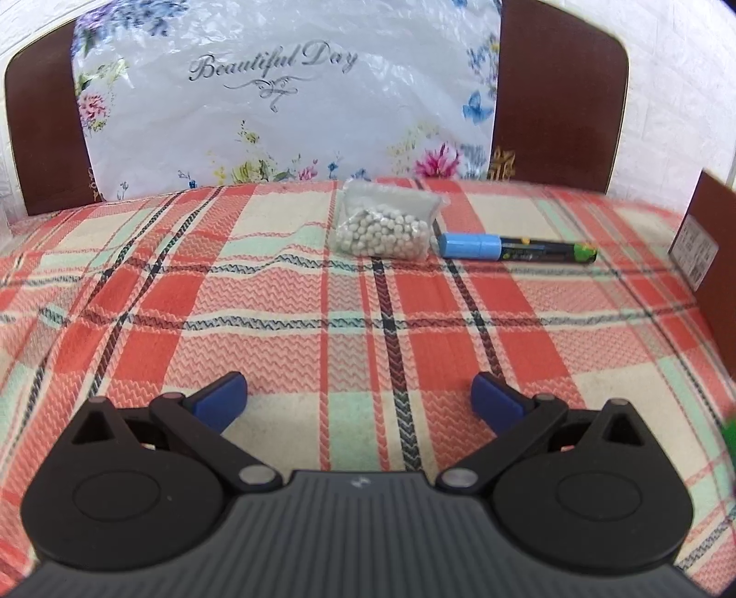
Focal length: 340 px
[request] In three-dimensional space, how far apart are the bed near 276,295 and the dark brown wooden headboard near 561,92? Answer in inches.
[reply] 15.3 inches
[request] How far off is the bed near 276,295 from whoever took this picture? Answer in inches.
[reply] 7.3 inches
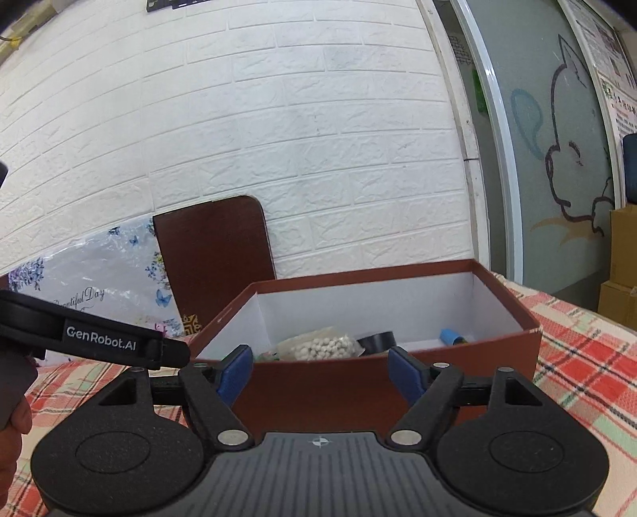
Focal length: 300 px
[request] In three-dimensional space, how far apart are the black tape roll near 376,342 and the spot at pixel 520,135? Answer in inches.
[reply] 28.9 inches
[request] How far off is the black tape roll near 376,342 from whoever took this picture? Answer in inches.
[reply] 11.9 inches
